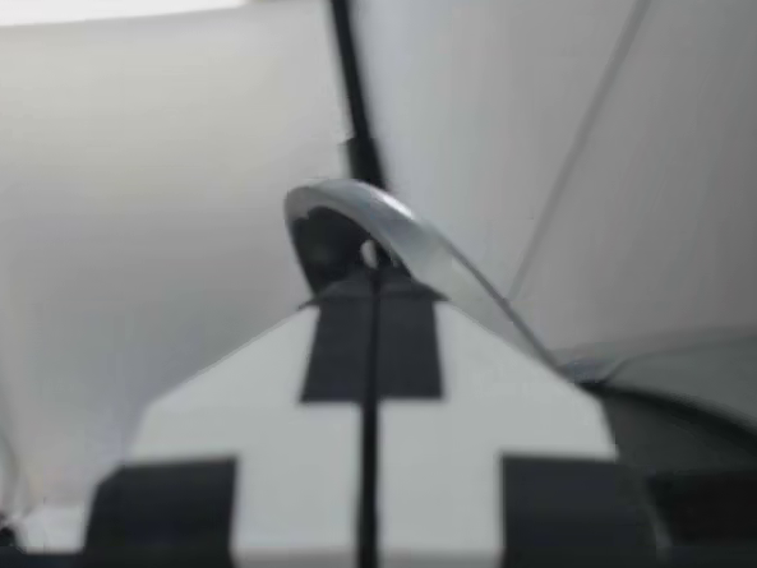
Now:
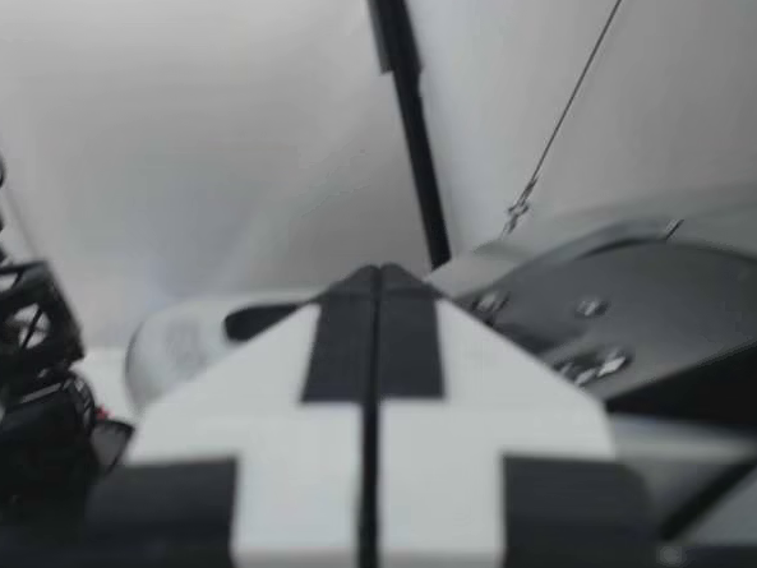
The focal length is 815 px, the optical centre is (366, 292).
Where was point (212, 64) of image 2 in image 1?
[181, 224]
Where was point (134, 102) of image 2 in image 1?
[104, 260]
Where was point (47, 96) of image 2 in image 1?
[18, 253]
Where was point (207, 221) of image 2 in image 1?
[171, 377]
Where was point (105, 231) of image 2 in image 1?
[67, 387]
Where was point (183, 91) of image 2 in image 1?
[152, 249]
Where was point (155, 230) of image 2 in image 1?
[118, 386]
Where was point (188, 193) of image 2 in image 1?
[153, 349]
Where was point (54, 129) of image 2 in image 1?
[23, 286]
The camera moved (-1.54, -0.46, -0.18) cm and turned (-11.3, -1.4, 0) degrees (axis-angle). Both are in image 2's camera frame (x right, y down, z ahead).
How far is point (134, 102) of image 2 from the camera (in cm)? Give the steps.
In image 1: (104, 260)
Lens distortion: small
Without the rotation = (104, 260) rotated by (11.3, 1.4, 0) degrees = (119, 96)
Shift in x = 119 − 134 = -15 px
Pixels from centre = 119 − 366 = -247 px
Depth = (focal length × move right − pixels from centre × move ahead) / shift = (815 × (-1.54) − (-247) × (-0.18)) / (-15) = (-1255.1 − 44.46) / (-15) = -1299.56 / (-15) = 86.6 cm
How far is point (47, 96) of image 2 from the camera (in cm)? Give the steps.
In image 1: (18, 253)
Lens distortion: small
Without the rotation = (18, 253) rotated by (11.3, 1.4, 0) degrees = (32, 89)
Shift in x = 32 − 47 = -15 px
Pixels from centre = 32 − 366 = -334 px
Depth = (focal length × move right − pixels from centre × move ahead) / shift = (815 × (-1.54) − (-334) × (-0.18)) / (-15) = (-1255.1 − 60.12) / (-15) = -1315.22 / (-15) = 87.7 cm
